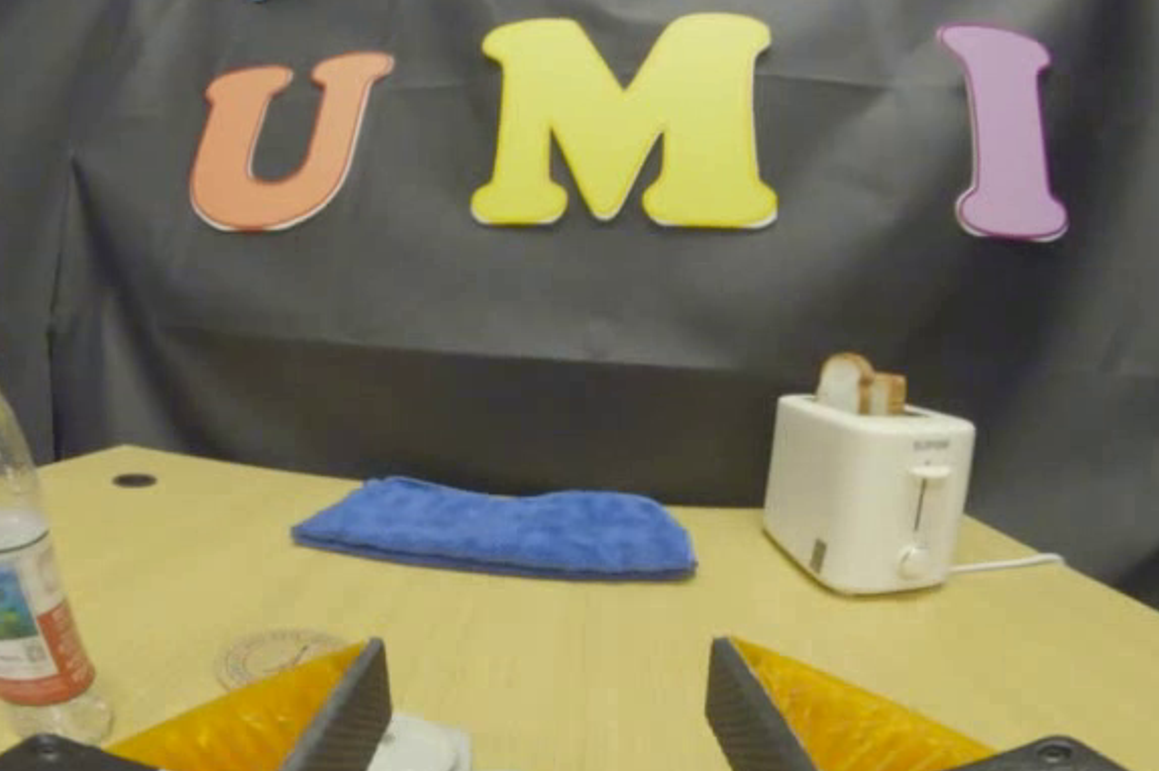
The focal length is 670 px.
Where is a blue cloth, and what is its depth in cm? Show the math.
Location: (576, 533)
Edges: (312, 516), (689, 542)
Apparent size = √((689 − 312)² + (542 − 516)²) = 378 px
Real size ≈ 33.6 cm
Distance from the camera = focal length × real size ÷ apparent size = 670 × 33.6 ÷ 378 = 59.6 cm
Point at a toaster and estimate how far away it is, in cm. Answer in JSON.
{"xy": [863, 513], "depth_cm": 45.9}
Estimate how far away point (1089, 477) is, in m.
0.575
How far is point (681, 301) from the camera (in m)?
0.687
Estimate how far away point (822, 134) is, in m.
0.617
